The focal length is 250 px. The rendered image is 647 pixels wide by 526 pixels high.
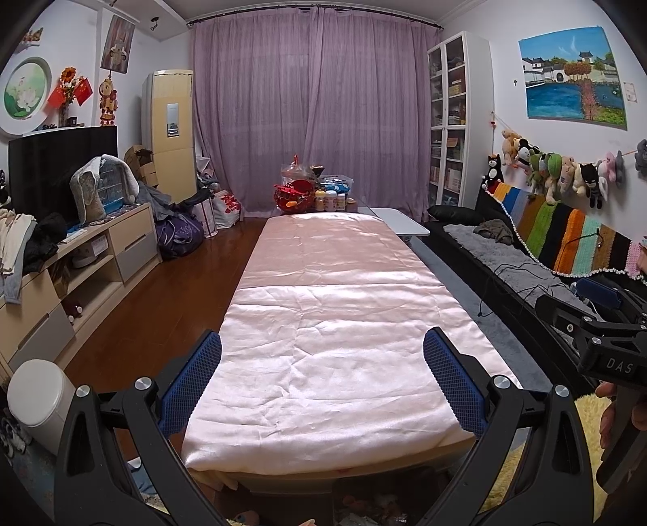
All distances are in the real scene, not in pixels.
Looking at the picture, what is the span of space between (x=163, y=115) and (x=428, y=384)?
2.48m

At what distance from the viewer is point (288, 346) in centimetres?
42.0

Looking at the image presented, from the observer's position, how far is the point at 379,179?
245.5 centimetres

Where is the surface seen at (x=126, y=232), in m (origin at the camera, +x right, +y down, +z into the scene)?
(-1.234, -0.173, 1.188)

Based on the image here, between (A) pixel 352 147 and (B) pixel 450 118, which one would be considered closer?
(B) pixel 450 118

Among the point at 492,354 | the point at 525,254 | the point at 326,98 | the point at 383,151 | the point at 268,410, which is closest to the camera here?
the point at 268,410

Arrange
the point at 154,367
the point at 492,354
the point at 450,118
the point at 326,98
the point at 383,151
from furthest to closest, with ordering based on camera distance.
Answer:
1. the point at 383,151
2. the point at 326,98
3. the point at 450,118
4. the point at 154,367
5. the point at 492,354

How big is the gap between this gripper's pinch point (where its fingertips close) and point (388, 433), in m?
0.25

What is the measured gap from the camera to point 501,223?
1423mm

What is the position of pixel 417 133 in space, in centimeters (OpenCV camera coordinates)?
(98.5, -134.2, 225.4)

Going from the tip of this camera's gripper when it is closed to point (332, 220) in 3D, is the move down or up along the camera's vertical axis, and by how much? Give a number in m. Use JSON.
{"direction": "up", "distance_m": 0.214}

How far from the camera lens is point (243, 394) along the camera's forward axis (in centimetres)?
31.9

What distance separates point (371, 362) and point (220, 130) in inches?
101.96

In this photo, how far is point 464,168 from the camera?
1.77 m

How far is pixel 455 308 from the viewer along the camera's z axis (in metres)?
0.51

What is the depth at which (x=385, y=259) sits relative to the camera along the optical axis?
0.74m

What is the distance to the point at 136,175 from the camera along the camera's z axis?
1.56m

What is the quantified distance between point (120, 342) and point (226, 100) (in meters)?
2.32

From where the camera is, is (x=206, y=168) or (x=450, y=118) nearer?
(x=450, y=118)

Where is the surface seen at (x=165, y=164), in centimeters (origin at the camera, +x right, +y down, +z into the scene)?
(-138.3, -84.4, 174.1)

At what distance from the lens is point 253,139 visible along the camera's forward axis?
2238mm

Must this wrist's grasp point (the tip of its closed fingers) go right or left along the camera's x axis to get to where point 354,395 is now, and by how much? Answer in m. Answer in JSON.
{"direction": "right", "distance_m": 0.045}

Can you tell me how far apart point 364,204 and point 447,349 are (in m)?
2.56

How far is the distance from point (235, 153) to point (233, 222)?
0.72 metres

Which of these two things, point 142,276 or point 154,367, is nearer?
point 154,367

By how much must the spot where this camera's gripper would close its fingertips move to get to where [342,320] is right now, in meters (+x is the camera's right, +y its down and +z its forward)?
(0.036, 0.084, 0.355)

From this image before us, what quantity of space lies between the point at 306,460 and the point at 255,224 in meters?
2.35
